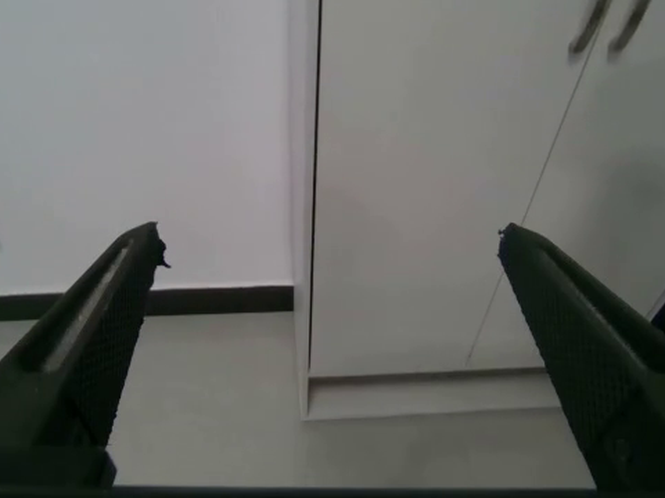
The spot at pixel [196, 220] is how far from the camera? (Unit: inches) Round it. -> 26 inches
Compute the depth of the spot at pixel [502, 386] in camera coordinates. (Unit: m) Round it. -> 0.72 metres
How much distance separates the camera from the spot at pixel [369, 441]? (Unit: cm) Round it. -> 65 centimetres
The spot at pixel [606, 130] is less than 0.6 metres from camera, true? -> yes
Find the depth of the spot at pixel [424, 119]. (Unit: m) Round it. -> 0.37 metres
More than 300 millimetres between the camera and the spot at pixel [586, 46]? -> yes
